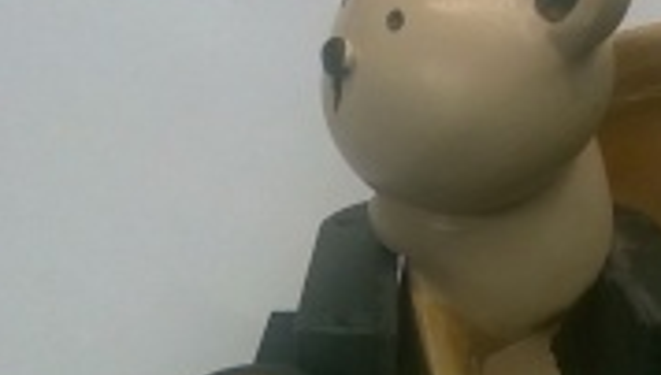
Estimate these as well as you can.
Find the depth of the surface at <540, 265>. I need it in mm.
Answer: about 85 mm
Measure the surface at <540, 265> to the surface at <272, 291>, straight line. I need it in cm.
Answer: about 9.5 cm
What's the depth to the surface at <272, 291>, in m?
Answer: about 0.173 m
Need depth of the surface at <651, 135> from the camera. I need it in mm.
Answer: about 123 mm
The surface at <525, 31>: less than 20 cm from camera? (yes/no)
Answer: yes
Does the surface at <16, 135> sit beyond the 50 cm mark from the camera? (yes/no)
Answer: no
